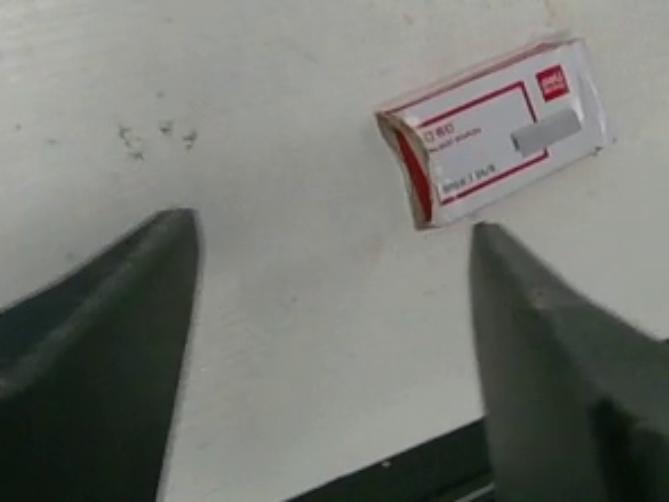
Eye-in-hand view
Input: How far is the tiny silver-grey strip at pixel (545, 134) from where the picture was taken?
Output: 28.8 cm.
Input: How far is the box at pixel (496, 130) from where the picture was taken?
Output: 28.2 cm.
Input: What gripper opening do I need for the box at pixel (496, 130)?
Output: 4.0 cm.
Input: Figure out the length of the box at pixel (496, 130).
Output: 7.0 cm.
